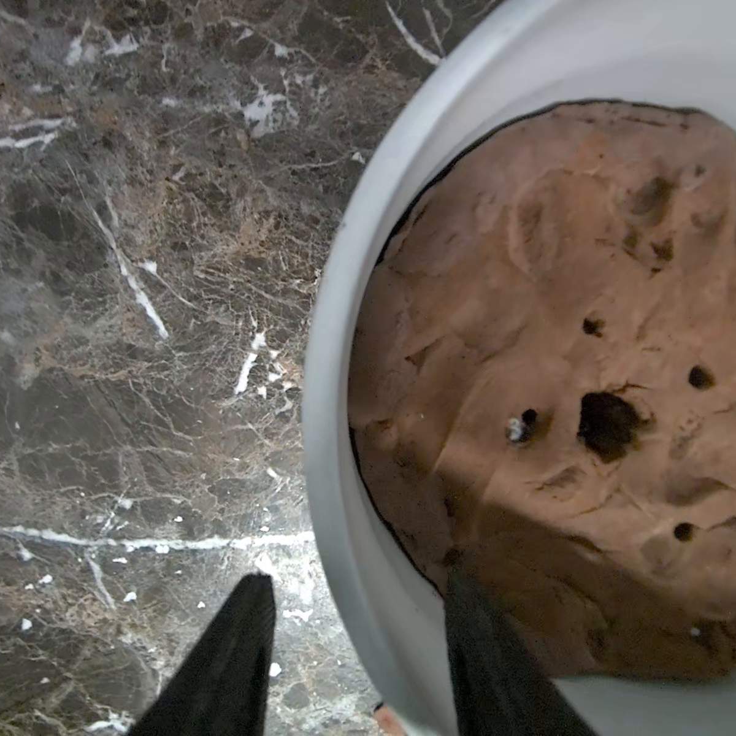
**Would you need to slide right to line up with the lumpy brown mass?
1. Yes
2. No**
1

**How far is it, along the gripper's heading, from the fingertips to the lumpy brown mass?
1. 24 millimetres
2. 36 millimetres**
1

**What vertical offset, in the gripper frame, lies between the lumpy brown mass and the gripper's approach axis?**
10 millimetres up

